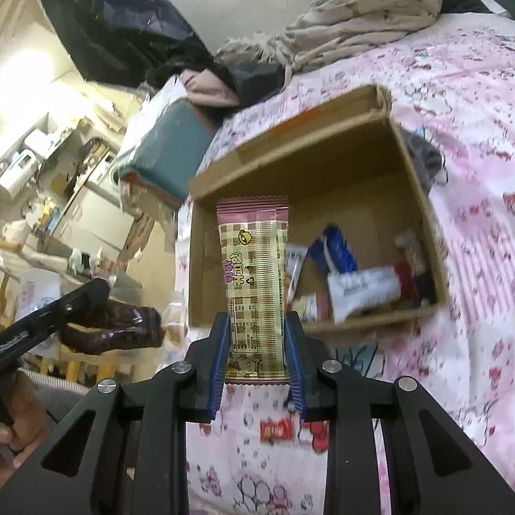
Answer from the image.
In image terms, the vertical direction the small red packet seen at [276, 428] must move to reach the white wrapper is up.
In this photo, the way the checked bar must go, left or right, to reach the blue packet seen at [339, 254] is right.
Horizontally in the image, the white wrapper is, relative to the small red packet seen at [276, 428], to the right.
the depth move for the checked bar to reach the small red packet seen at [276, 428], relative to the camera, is farther
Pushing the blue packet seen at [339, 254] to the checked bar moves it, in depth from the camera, closer
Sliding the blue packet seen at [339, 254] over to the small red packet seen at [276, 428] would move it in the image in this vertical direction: down.
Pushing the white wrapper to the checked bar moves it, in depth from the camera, closer
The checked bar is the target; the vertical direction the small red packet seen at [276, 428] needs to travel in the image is up.
